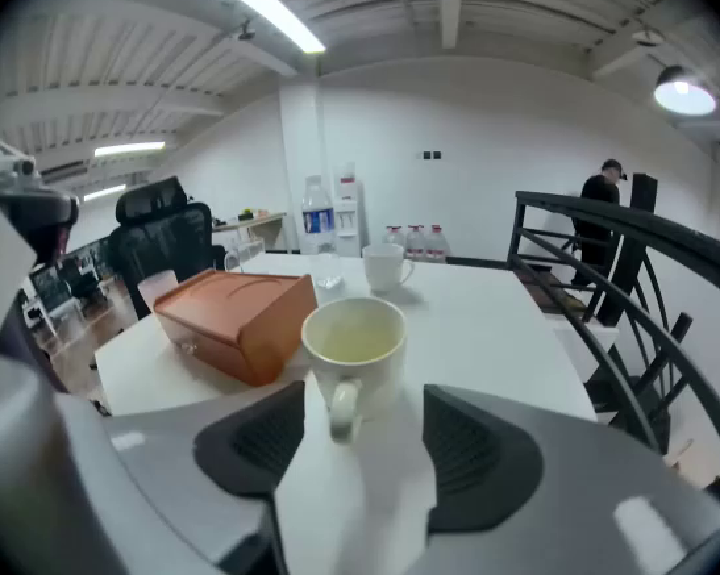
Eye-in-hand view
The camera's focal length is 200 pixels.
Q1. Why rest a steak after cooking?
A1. Resting helps the meat hold on to its juices when it is cut.

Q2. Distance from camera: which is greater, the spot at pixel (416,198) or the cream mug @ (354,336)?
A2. The spot at pixel (416,198)

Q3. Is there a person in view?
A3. Yes, on the right.

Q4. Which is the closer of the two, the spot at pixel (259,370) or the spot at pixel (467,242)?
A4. The spot at pixel (259,370)

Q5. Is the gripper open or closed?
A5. It's open.

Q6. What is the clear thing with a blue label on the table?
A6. It is a plastic water bottle.

